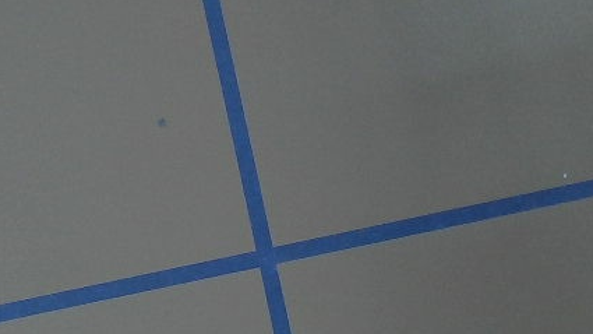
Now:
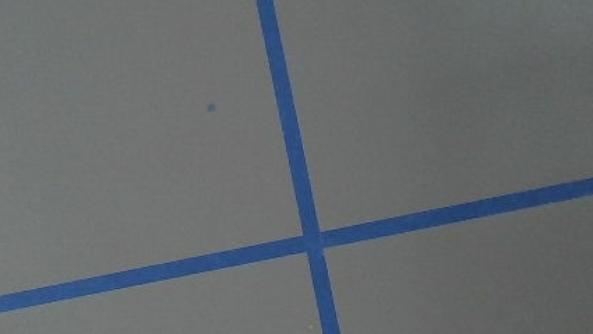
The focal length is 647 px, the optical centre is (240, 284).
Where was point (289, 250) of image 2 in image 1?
[242, 266]
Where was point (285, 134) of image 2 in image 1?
[237, 149]
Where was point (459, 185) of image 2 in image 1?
[411, 198]
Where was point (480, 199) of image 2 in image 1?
[431, 212]
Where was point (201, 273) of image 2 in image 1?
[154, 290]
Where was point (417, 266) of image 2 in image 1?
[370, 280]
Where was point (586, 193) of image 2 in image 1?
[535, 206]
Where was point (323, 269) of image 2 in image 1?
[276, 284]
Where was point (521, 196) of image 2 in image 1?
[471, 209]
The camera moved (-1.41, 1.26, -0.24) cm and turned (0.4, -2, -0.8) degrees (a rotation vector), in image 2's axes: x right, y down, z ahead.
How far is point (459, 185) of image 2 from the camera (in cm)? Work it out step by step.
Same point in image 1: (411, 198)
Lens distortion: small
With the camera's turn undone = (411, 198) rotated by (-0.4, 2, 0.8) degrees = (436, 204)
Disparity in x = 436 - 459 = -23 px
Pixels from centre = 436 - 240 = 196 px
Depth = (focal length * move right - pixels from centre * move ahead) / disparity = (647 * (-1.41) - 196 * (-0.24)) / (-23) = (-912.27 - (-47.04)) / (-23) = -865.23 / (-23) = 37.6 cm
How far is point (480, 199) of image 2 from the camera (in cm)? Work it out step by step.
Same point in image 1: (431, 212)
Lens distortion: small
With the camera's turn undone = (431, 212) rotated by (-0.4, 2, 0.8) degrees = (457, 219)
Disparity in x = 457 - 480 = -23 px
Pixels from centre = 457 - 240 = 217 px
Depth = (focal length * move right - pixels from centre * move ahead) / disparity = (647 * (-1.41) - 217 * (-0.24)) / (-23) = (-912.27 - (-52.08)) / (-23) = -860.19 / (-23) = 37.4 cm
